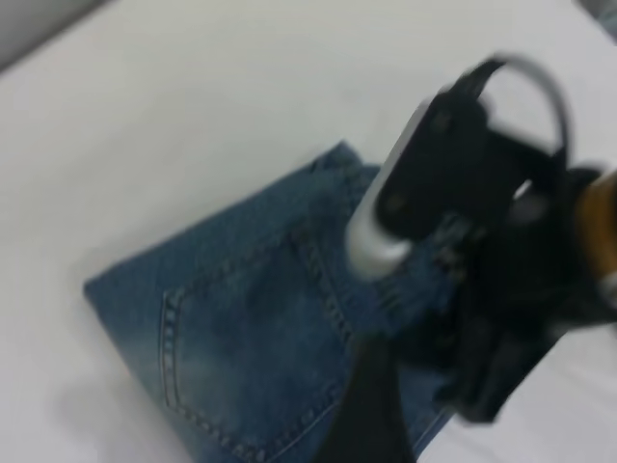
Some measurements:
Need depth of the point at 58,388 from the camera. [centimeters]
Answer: 35.4 cm
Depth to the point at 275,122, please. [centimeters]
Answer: 46.7 cm
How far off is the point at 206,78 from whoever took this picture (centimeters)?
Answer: 46.6 cm
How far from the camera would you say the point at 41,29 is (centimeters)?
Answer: 44.9 cm
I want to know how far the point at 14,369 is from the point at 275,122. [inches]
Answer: 9.9 in
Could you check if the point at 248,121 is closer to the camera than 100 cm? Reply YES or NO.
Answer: YES
